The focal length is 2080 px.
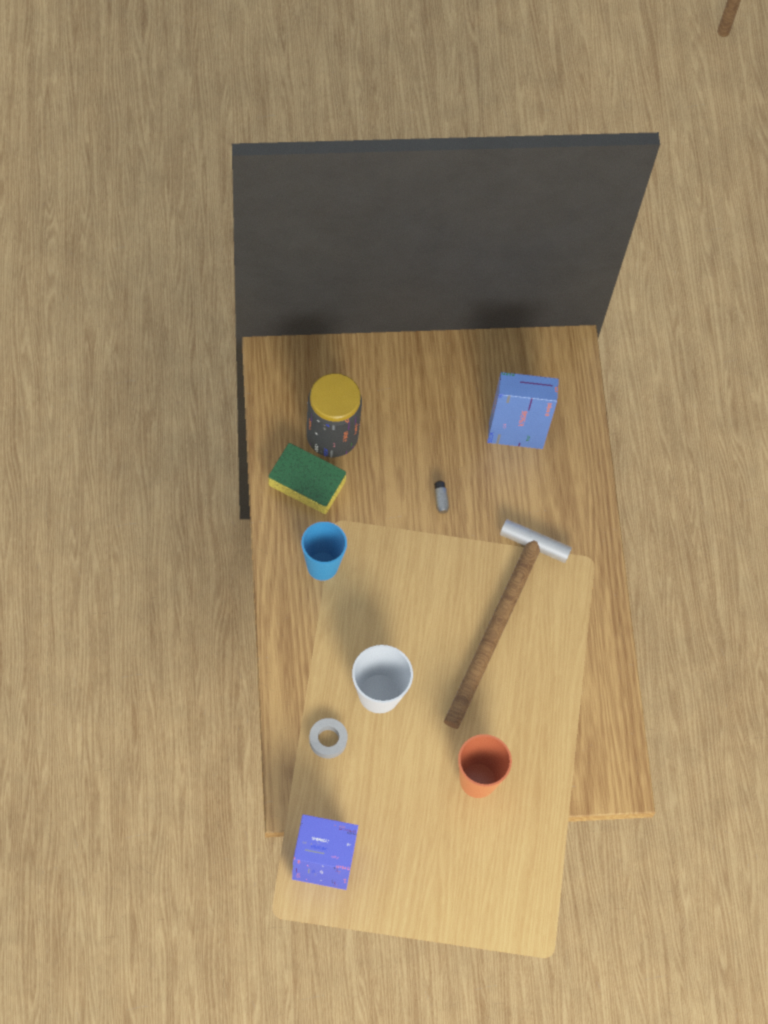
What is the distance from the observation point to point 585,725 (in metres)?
3.122

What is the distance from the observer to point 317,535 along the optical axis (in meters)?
3.152

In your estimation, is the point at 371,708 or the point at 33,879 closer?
the point at 371,708

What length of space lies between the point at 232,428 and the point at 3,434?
44.9cm

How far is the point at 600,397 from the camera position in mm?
3341

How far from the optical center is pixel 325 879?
2966 millimetres

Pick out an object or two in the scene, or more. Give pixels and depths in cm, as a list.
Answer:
- box [324, 852]: 289.6 cm
- plug [441, 497]: 323.3 cm

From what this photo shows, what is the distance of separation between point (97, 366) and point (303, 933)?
1.207 metres

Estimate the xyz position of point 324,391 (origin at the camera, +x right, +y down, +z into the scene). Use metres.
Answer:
(-0.090, -0.183, 3.158)

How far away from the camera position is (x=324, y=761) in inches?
121.12

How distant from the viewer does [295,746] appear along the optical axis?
308.4cm

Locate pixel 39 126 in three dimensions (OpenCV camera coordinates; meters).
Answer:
(-0.724, -0.810, 4.365)

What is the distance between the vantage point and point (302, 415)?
3.298m

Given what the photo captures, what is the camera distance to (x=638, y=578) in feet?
13.245

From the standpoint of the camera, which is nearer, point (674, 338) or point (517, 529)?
point (517, 529)

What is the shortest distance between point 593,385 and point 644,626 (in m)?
0.793

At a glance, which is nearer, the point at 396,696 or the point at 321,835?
the point at 321,835

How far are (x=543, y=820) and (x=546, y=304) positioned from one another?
0.826m
